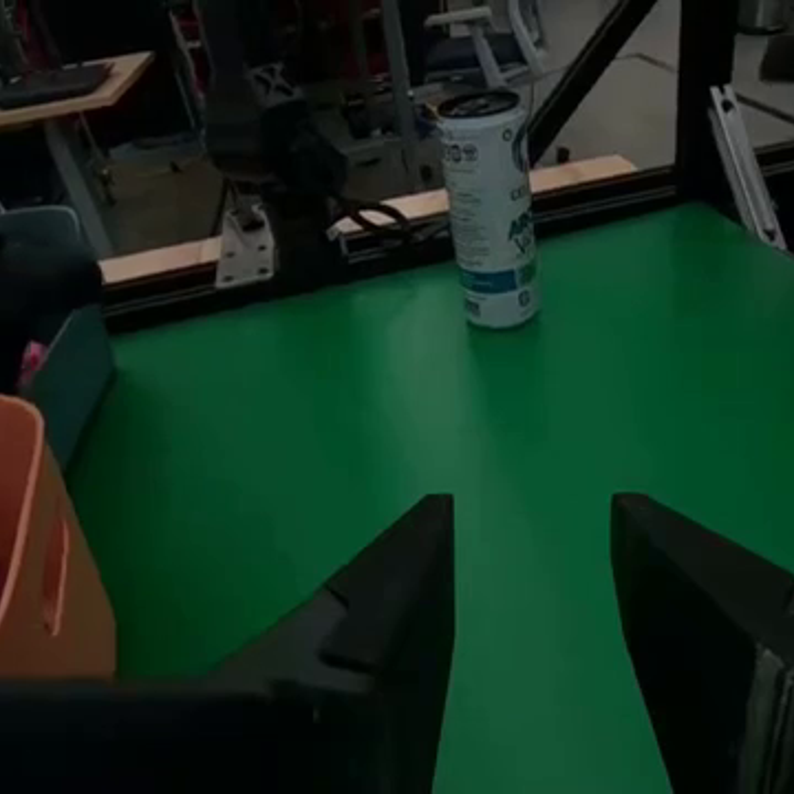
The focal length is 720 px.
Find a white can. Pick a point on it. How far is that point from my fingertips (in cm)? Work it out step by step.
Where the fingertips would meet: pixel (525, 528), depth ≈ 11.0 cm
White can: pixel (481, 117), depth ≈ 44.6 cm
Ahead = object depth − fingertip depth = 44.6 − 11.0 = 33.6 cm
Right of the fingertips ≈ 0.4 cm
Down from the fingertips ≈ -19.8 cm
Total distance = √(ahead² + right² + down²) = √(33.6² + 0.4² + (-19.8)²) = 39.0 cm
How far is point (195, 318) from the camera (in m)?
0.60
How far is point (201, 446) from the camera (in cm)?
45.4
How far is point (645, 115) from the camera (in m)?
3.20
